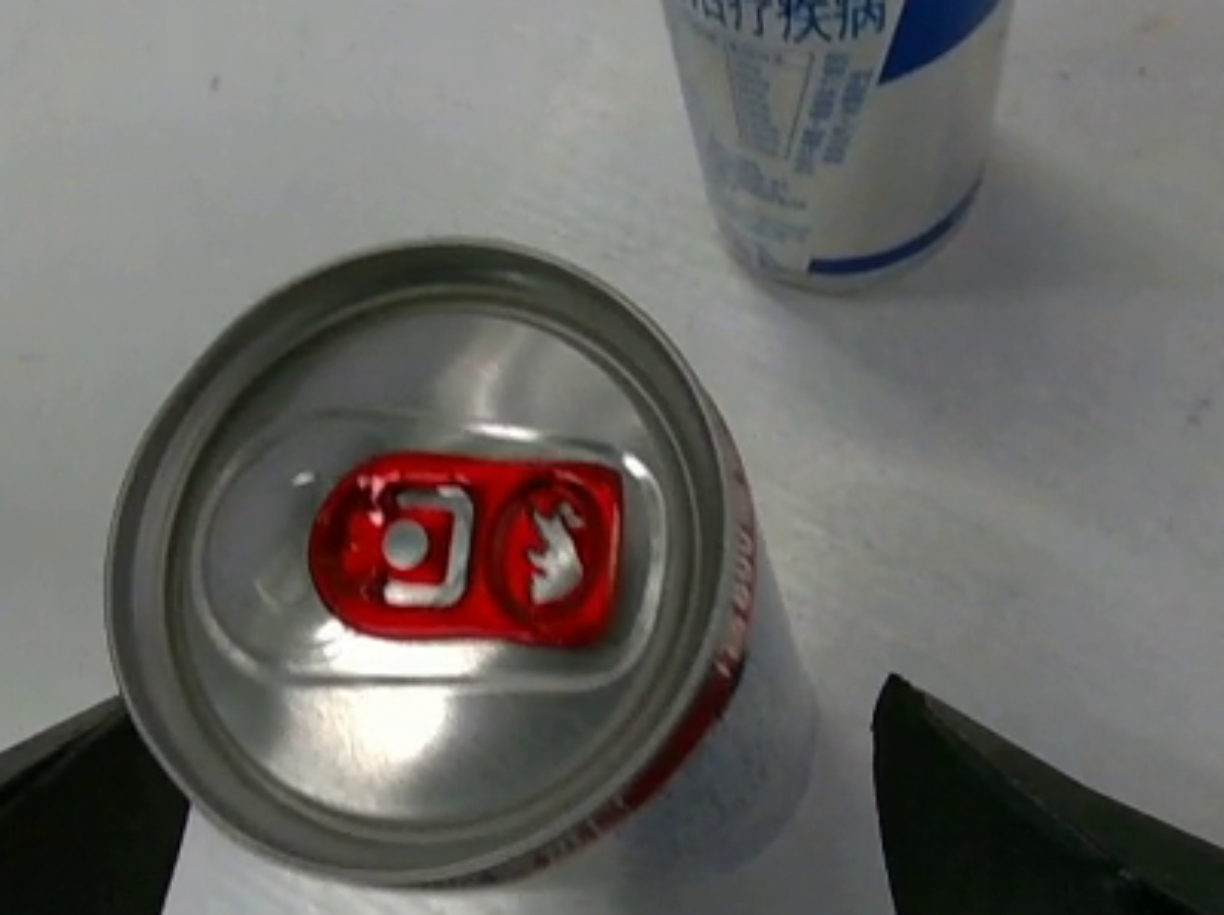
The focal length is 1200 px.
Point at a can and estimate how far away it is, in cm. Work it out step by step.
Position in the image: (447, 623)
Endpoints: (109, 607), (758, 535)
Size in the image = √((758 - 109)² + (607 - 535)²) = 653 px
True size ≈ 5.2 cm
Depth = focal length × true size / size in the image = 1200 × 5.2 / 653 = 9.6 cm
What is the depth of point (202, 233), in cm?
27.1
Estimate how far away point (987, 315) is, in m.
0.222
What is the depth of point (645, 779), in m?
0.087
